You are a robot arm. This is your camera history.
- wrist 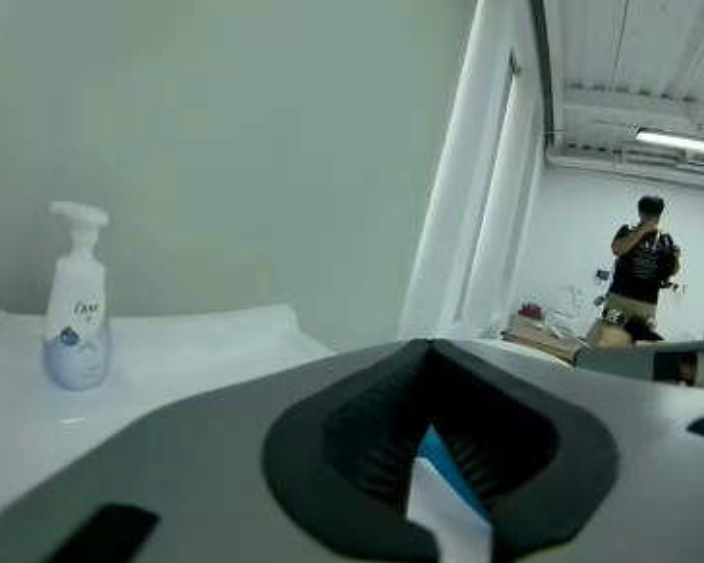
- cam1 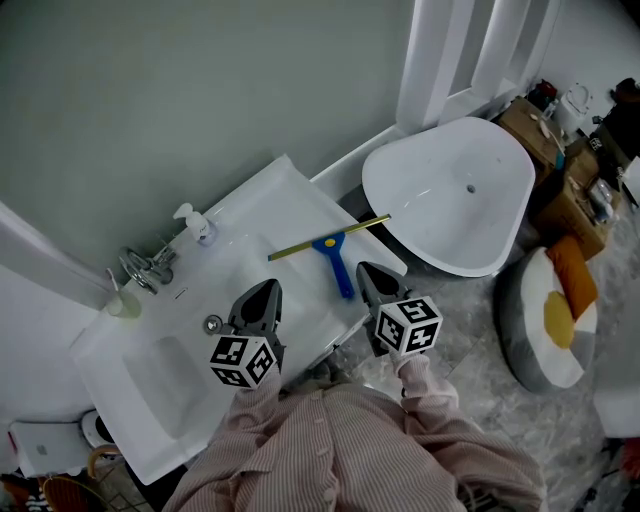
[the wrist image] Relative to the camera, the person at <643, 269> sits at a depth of 59.2 in.
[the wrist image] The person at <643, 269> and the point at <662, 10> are 74.0 in apart.
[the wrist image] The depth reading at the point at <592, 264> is 109.3 in.
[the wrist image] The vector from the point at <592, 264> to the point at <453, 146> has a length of 117.5 in.
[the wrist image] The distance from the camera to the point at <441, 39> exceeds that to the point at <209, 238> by 12.0 in.
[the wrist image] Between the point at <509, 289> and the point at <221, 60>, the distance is 105.8 in.
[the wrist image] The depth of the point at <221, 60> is 16.3 in.
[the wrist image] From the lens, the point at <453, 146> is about 43.0 in away.
